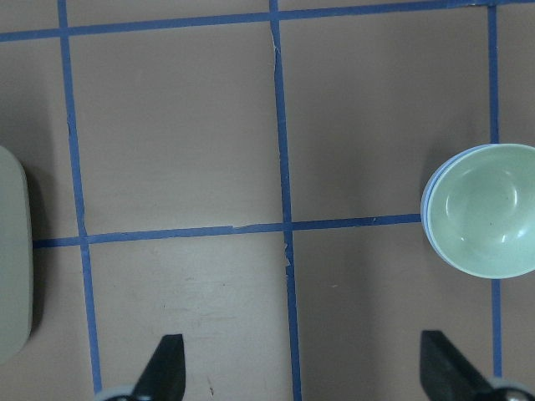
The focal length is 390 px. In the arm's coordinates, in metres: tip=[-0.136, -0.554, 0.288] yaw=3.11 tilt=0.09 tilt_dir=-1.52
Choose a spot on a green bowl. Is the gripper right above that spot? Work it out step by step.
Green bowl: pixel (478, 220)
Going straight down, the gripper lands at: (284, 245)
Offset right in the image: about 0.220 m
Offset up in the image: about 0.025 m
Image right, in the arm's axes = (cos(yaw), sin(yaw)) = (cos(3.11), sin(3.11)) = (-1.000, 0.032)
Image up, in the arm's axes = (-sin(yaw), cos(yaw)) = (-0.032, -1.000)
Move = offset right * image right + offset up * image up = 0.220 * (-1.000, 0.032) + 0.025 * (-0.032, -1.000) = (-0.221, -0.018) m
Target = tip + move = (-0.136, -0.554) + (-0.221, -0.018) = (-0.357, -0.572) m
Distance to move = sqrt((-0.221)^2 + (-0.018)^2) = 0.222 m
Lined up (within 0.02 m)? 0.222 >= 0.02, so no
